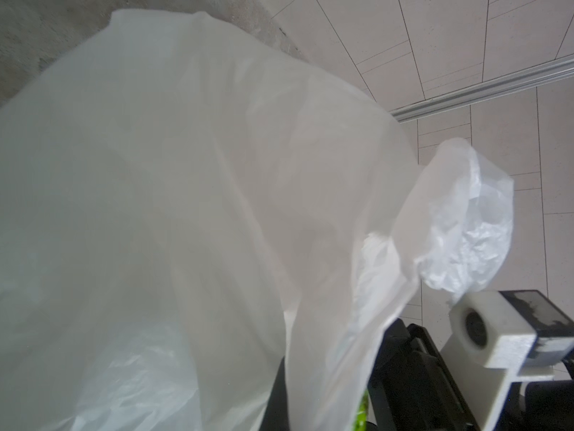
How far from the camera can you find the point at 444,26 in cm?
50.1

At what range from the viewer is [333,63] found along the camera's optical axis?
0.603m

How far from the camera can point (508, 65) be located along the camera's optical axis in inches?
23.12

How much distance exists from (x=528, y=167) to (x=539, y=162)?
0.072 feet

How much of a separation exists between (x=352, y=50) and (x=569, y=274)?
0.722m

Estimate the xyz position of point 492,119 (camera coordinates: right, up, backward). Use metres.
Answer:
(0.570, 0.248, -0.661)

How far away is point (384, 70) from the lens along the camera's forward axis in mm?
617

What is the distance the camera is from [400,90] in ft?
2.254

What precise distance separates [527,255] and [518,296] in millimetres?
703

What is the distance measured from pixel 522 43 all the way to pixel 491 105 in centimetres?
15.9

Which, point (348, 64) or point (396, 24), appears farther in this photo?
point (348, 64)

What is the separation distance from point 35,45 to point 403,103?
0.799 meters

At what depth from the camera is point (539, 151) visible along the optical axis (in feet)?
1.982

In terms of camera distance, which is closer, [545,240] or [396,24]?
[396,24]

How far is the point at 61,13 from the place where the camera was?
218 mm

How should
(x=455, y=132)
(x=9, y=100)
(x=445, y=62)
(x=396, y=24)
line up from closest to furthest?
(x=9, y=100) < (x=396, y=24) < (x=445, y=62) < (x=455, y=132)

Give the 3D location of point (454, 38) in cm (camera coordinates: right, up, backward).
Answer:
(36.4, 35.6, -52.6)

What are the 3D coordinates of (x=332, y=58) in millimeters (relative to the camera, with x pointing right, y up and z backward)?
(110, 351, -590)

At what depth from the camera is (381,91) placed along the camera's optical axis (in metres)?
0.691

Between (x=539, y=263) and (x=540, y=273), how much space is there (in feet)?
0.078

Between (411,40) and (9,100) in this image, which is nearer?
(9,100)

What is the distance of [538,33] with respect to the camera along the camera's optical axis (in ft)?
1.658

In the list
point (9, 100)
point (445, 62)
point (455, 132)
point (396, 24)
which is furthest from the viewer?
point (455, 132)
